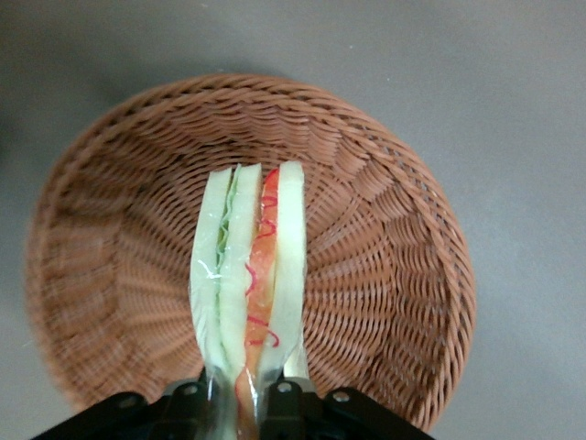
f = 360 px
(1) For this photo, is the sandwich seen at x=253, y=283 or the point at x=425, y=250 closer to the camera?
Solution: sandwich seen at x=253, y=283
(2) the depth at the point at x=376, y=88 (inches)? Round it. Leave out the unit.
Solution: 10
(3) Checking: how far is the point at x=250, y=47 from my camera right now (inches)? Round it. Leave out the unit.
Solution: 10
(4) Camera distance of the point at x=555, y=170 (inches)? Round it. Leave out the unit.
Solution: 10
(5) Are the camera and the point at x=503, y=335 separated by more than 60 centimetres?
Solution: no
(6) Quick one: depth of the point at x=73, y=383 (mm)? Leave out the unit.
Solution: 256
